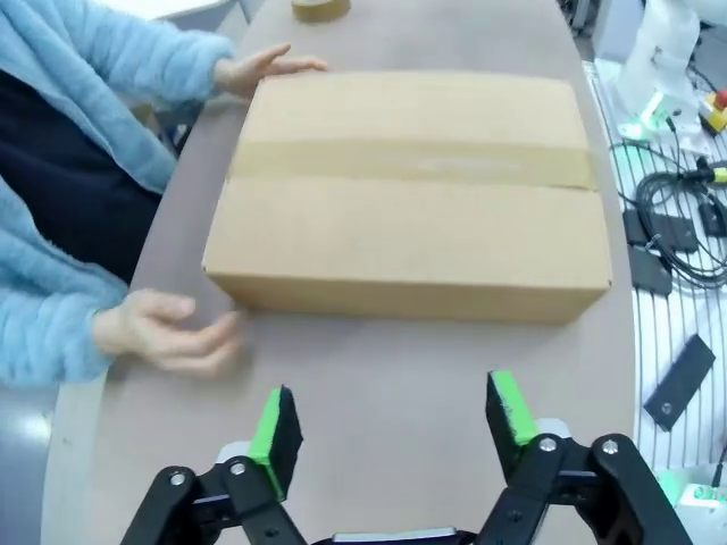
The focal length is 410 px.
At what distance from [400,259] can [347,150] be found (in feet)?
0.415

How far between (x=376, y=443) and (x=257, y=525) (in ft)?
1.010

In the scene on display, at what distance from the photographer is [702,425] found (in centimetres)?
43.5

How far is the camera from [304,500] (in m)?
0.353

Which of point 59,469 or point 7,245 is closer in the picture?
point 7,245

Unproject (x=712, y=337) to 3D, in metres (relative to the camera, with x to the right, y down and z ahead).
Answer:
(0.565, 0.096, 0.481)

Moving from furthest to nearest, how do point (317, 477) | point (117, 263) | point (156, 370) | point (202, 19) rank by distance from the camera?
point (202, 19)
point (117, 263)
point (156, 370)
point (317, 477)

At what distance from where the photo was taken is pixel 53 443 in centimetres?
127.0

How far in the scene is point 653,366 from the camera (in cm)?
48.8

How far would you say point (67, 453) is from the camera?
1249mm

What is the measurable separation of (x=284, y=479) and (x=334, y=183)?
29.1cm

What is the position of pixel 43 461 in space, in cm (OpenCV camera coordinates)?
(-134.6, 77.9, 124.3)

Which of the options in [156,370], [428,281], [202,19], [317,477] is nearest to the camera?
[428,281]

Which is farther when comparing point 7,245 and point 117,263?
point 117,263

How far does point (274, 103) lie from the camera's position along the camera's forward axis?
16.42 inches

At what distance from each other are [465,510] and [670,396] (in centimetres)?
36.6

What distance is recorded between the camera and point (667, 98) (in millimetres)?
567

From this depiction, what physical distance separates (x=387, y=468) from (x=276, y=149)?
0.326 metres

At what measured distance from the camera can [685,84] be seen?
1.818ft

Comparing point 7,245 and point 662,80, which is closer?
point 7,245

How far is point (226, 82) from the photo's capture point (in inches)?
19.30

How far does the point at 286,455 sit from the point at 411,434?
0.887ft

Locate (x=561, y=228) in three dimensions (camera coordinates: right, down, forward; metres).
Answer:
(0.170, -0.042, 0.319)
